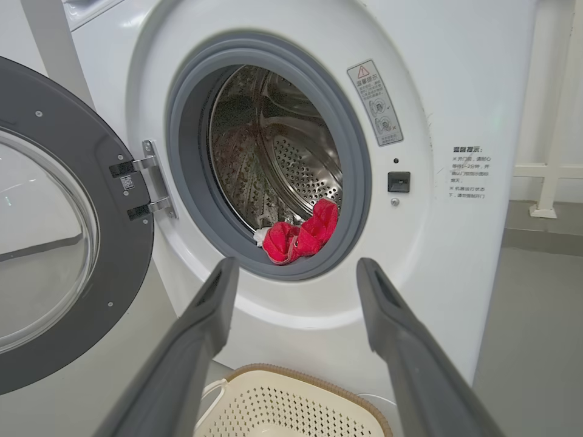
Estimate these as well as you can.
Prompt: How much distance separates the camera from the white railing located at (565, 121)?
(A) 145.4 cm (B) 260.3 cm (C) 81.2 cm (D) 45.3 cm
Response: (C) 81.2 cm

Prompt: I'd like the distance from the camera to the surface at (566, 363).
(A) 213.0 cm (B) 55.8 cm (C) 87.2 cm (D) 136.3 cm
Response: (B) 55.8 cm

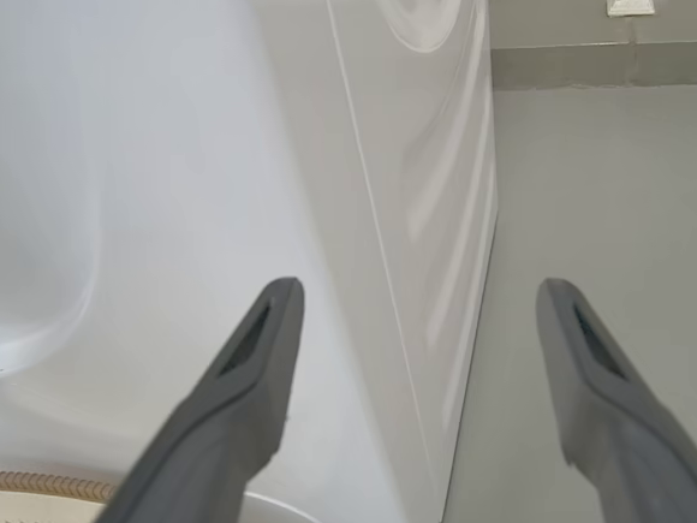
Prompt: How much distance separates the camera from the surface at (624, 427)?
(A) 27.9 cm (B) 6.9 cm (C) 3.5 cm (D) 13.9 cm
Response: (B) 6.9 cm

Prompt: I'd like the distance from the camera to the surface at (327, 221).
(A) 20.6 cm (B) 8.7 cm (C) 13.4 cm (D) 31.7 cm
Response: (A) 20.6 cm

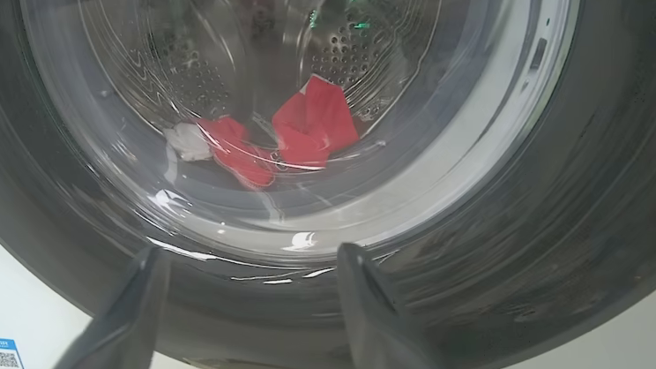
Prompt: How much distance separates the camera from the clothes located at (314, 123)?
(A) 39.5 cm (B) 73.0 cm
Response: (A) 39.5 cm

Prompt: I'd like the distance from the camera to the surface at (31, 195).
(A) 27.3 cm (B) 16.0 cm (C) 46.7 cm
Response: (A) 27.3 cm

